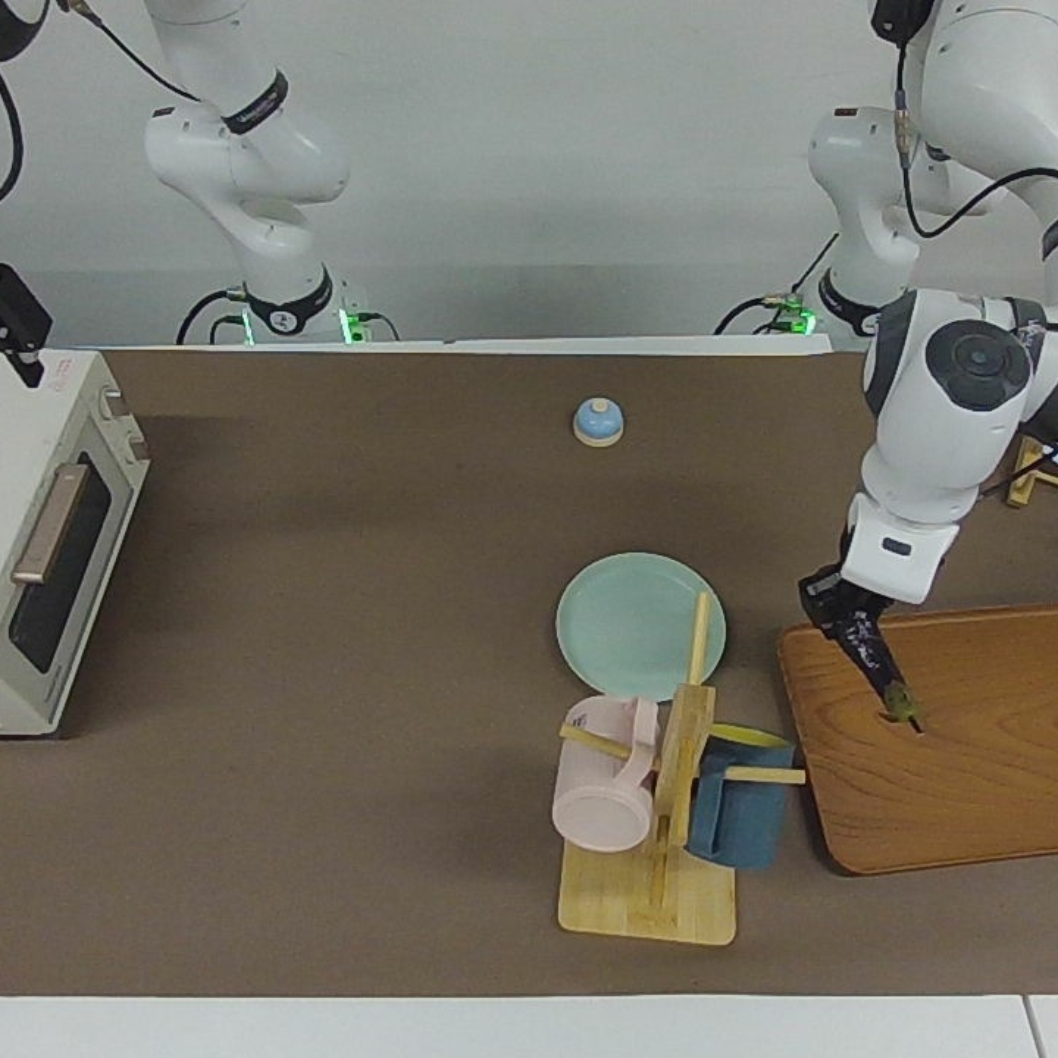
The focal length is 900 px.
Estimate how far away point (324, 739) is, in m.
0.919
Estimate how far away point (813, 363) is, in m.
1.241
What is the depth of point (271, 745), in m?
0.913
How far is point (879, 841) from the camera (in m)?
0.859
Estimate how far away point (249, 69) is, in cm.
99.4
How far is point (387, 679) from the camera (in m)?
0.957
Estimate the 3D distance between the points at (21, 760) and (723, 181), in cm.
149.4
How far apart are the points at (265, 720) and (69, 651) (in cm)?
20.7
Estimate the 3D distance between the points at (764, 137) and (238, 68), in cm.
101.7
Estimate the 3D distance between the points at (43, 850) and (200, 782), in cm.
14.7
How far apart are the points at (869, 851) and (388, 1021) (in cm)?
46.0
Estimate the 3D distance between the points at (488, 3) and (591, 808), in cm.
132.1
